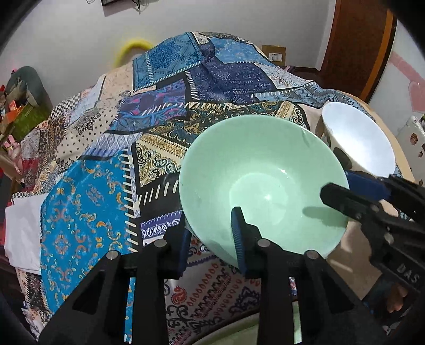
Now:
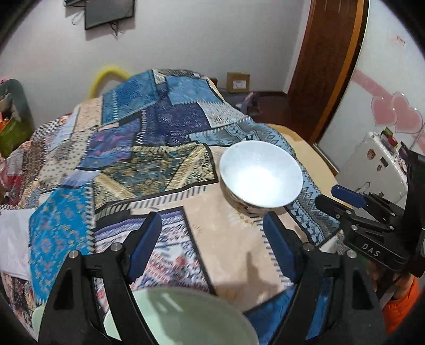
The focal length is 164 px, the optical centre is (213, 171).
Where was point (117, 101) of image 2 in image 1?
[152, 64]
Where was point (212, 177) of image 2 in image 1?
hidden
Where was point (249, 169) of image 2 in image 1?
[340, 135]
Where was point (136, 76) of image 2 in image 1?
[173, 38]
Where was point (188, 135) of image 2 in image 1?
[254, 95]
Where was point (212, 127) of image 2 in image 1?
[278, 89]
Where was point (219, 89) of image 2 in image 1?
hidden
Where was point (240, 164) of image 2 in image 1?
[334, 127]
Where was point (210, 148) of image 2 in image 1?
[299, 105]
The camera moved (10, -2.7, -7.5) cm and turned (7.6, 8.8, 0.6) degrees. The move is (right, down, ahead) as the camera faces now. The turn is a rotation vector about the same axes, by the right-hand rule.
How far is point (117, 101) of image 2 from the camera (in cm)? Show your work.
In image 1: (152, 64)
Lens distortion: too large to triangulate
Depth ≈ 54.3 cm
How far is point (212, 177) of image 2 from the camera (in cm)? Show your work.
In image 1: hidden, so can't triangulate
Depth ≈ 28.9 cm
